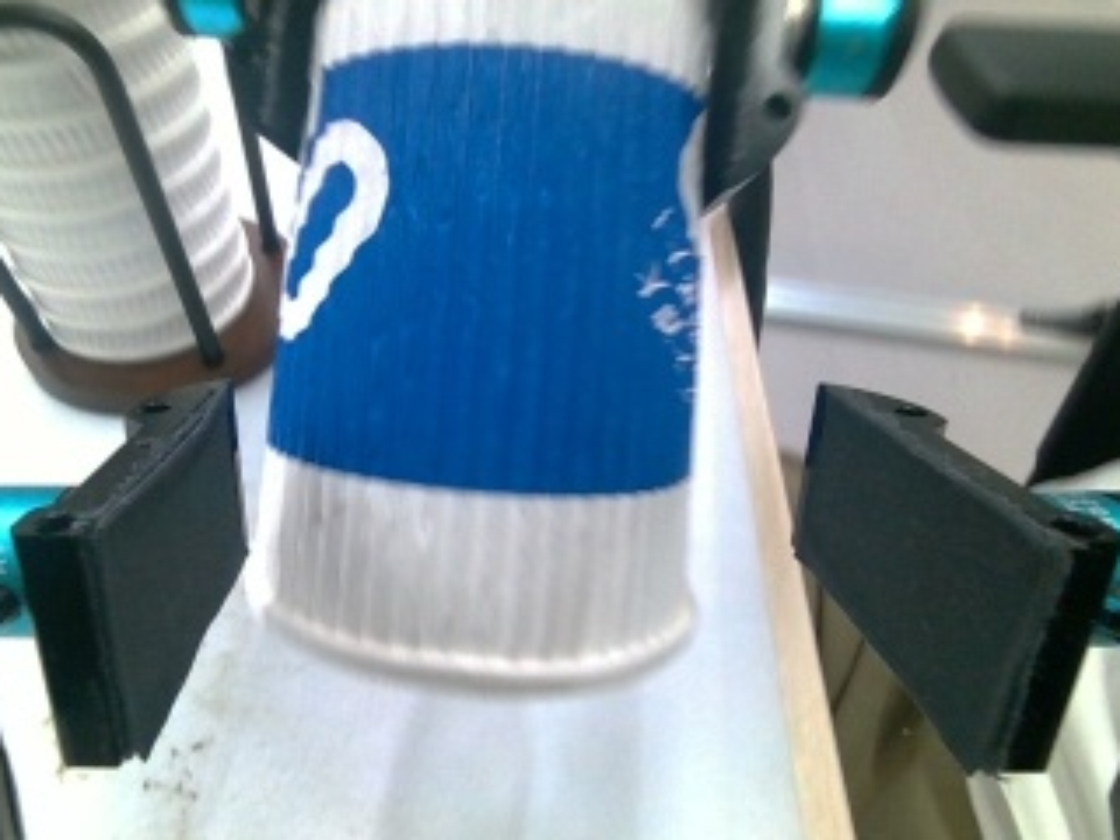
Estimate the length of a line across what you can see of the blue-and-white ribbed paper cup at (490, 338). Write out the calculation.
True span ≈ 5.6 cm
Endpoints: (280, 333), (693, 344)
Span in the image = √((693 − 280)² + (344 − 333)²) = 413 px
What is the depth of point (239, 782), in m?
0.18
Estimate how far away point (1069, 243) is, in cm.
124.8
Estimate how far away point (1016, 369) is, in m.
1.07
